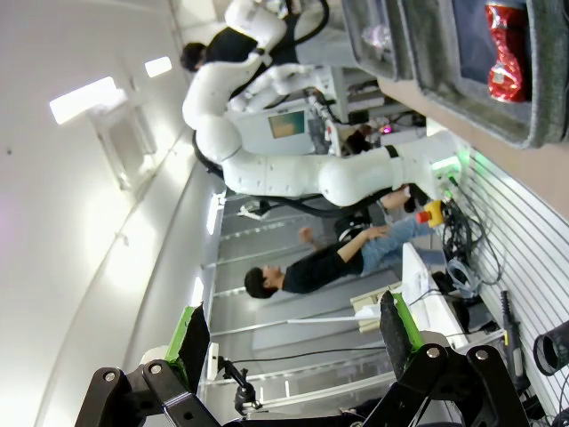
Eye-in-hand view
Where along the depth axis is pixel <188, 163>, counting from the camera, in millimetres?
about 4334 millimetres
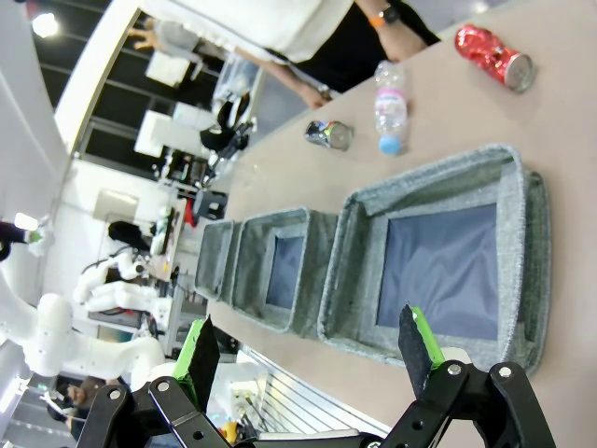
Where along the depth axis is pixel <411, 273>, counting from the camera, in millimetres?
about 436 millimetres
